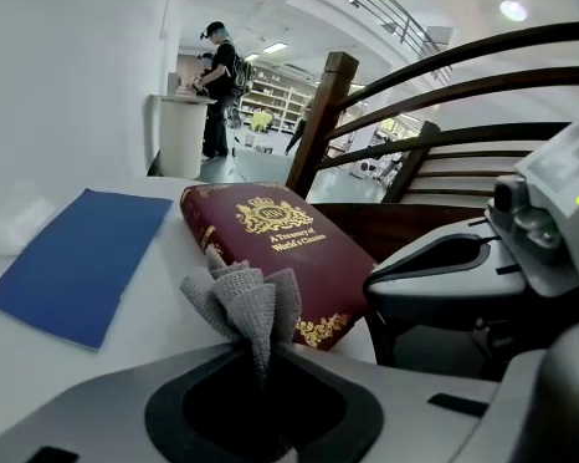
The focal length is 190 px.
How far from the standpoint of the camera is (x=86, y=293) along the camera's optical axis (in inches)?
3.72

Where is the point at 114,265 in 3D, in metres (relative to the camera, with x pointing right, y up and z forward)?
(-0.158, -0.029, 0.126)

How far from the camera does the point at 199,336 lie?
118mm

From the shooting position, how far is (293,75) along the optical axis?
4.825m

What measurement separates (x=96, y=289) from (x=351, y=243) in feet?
0.871

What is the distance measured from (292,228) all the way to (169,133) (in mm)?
1679

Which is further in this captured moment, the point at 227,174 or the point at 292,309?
the point at 227,174

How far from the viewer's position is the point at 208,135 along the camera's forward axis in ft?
6.641

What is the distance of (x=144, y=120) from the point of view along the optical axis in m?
1.127

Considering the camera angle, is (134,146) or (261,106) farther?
(261,106)

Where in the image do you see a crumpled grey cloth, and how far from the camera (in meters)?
[245,299], 0.094 meters

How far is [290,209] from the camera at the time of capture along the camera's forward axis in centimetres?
23.8

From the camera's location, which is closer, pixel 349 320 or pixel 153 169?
pixel 349 320

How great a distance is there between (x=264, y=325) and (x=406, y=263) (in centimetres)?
11.2

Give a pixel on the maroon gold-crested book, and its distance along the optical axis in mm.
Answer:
(283, 242), 180 mm

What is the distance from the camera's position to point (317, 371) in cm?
6.6

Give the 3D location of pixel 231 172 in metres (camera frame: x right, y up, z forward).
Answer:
(-0.664, 0.710, 2.113)

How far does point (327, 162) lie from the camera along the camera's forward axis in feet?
4.230

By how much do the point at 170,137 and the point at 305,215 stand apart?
165.6 cm
